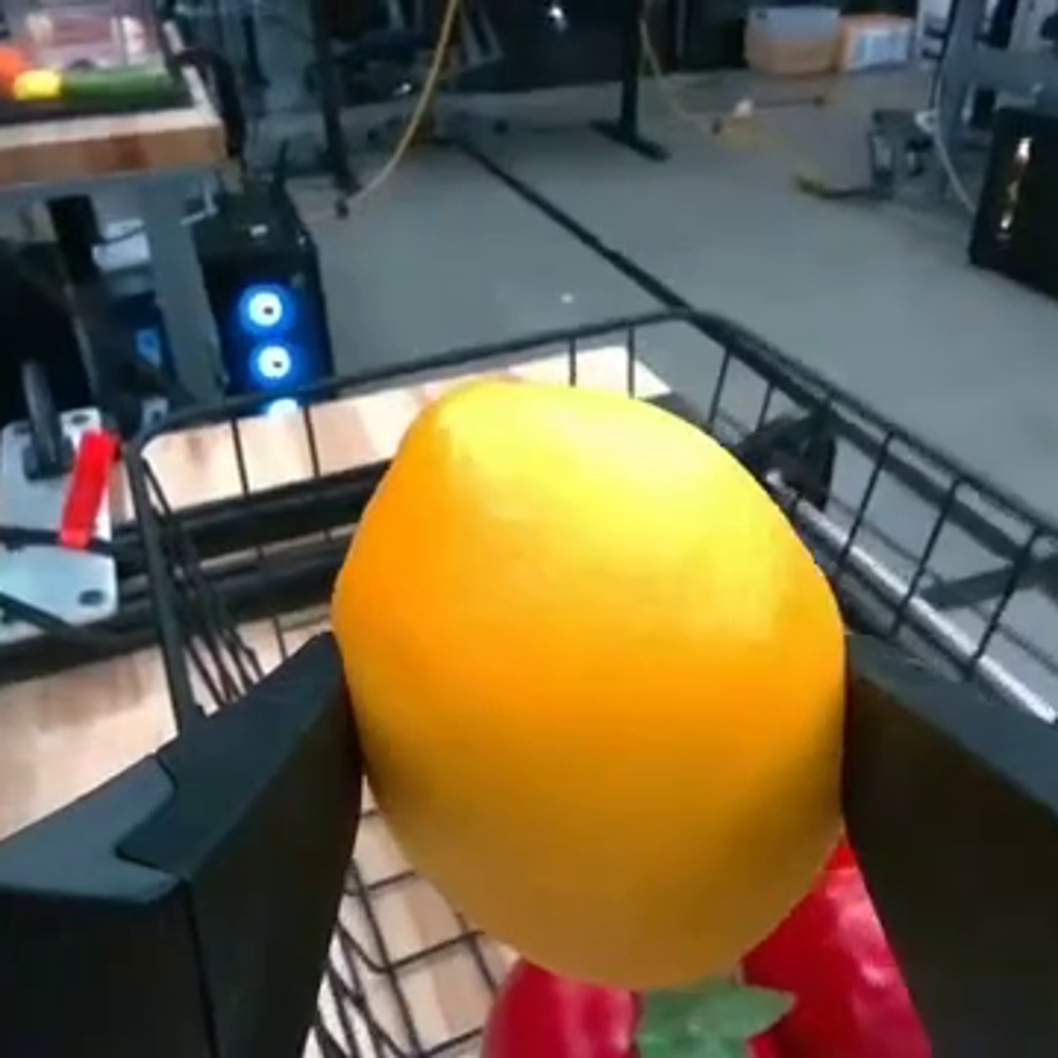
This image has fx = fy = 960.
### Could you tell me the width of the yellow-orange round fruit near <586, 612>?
48 mm

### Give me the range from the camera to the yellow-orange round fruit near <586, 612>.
85 mm

